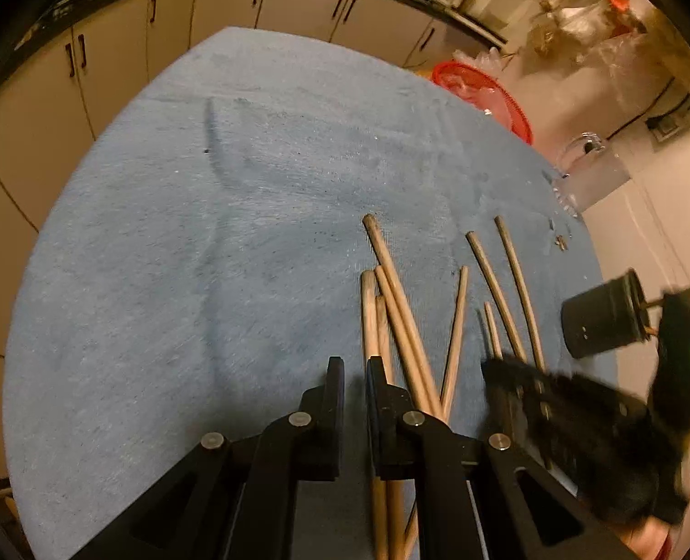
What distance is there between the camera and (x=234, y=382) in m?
0.121

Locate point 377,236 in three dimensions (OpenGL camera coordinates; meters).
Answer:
(0.021, 0.028, -0.179)

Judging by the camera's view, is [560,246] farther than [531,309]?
Yes

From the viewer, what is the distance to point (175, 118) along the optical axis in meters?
0.166

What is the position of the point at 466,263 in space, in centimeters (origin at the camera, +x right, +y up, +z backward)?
(9.5, 1.4, -20.5)

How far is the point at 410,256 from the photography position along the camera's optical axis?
18.7 cm

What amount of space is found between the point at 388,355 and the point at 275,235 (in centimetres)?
9.5

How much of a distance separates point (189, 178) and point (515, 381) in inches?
9.65

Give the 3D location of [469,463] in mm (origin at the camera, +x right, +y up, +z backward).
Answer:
(33, -49, -57)

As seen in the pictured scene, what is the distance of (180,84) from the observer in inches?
7.15

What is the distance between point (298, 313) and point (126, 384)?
0.331 feet

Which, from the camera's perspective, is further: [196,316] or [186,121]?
[186,121]

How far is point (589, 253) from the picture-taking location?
34.8 cm

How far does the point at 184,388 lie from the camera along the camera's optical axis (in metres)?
0.111

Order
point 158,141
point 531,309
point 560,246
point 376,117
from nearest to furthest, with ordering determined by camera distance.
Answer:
point 158,141, point 531,309, point 376,117, point 560,246

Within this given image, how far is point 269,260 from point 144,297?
7.4cm

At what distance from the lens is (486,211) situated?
24.5cm

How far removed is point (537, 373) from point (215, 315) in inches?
7.06

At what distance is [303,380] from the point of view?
0.437ft

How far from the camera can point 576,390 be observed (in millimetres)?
95

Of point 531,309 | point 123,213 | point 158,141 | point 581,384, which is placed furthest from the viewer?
point 531,309
